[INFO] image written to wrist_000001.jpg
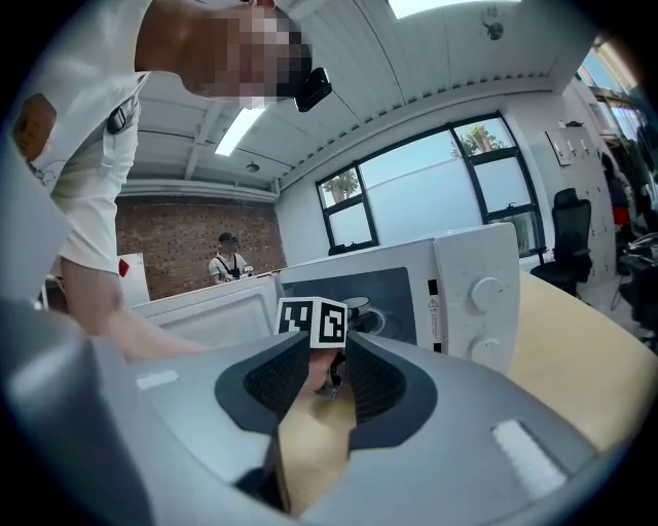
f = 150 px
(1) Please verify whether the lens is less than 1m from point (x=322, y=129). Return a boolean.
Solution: False
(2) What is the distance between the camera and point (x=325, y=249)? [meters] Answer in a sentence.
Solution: Measured from the camera, point (x=325, y=249) is 3.01m away.
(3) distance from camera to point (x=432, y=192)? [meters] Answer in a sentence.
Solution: In camera coordinates, point (x=432, y=192) has a depth of 1.98m.
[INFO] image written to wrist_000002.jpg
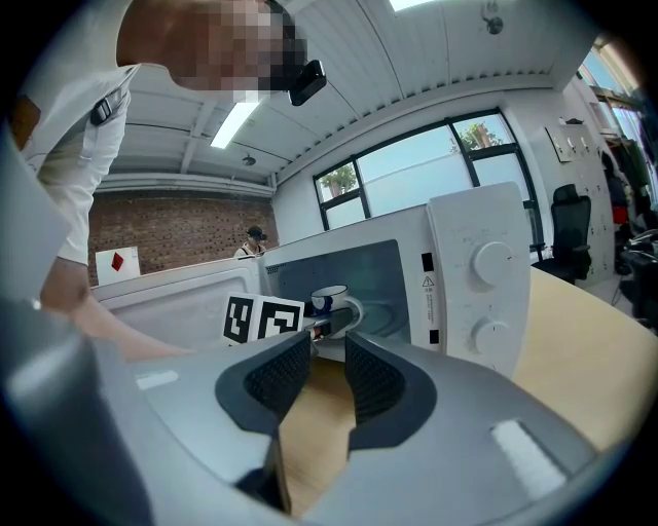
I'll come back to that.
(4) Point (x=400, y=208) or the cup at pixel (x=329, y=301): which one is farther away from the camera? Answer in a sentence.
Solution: Ranking point (x=400, y=208) and the cup at pixel (x=329, y=301) by depth, the farther comes out as point (x=400, y=208).
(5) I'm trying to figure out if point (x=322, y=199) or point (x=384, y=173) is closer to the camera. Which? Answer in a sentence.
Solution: Of point (x=322, y=199) and point (x=384, y=173), the camera is closer to point (x=384, y=173).
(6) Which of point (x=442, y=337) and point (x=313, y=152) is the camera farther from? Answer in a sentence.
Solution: Of point (x=442, y=337) and point (x=313, y=152), the one sitting further away is point (x=313, y=152).
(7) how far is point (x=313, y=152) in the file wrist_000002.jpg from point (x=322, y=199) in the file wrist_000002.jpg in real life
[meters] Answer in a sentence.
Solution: Taking depth into account, point (x=322, y=199) in the file wrist_000002.jpg and point (x=313, y=152) in the file wrist_000002.jpg are 0.90m apart.
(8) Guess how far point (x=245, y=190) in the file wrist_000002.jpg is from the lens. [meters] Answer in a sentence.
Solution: From the look of it, point (x=245, y=190) in the file wrist_000002.jpg is 2.71m from the camera.
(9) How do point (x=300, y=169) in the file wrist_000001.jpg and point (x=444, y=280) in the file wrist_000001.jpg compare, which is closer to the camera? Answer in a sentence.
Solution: In the depth comparison of point (x=300, y=169) in the file wrist_000001.jpg and point (x=444, y=280) in the file wrist_000001.jpg, the closer one is point (x=444, y=280) in the file wrist_000001.jpg.
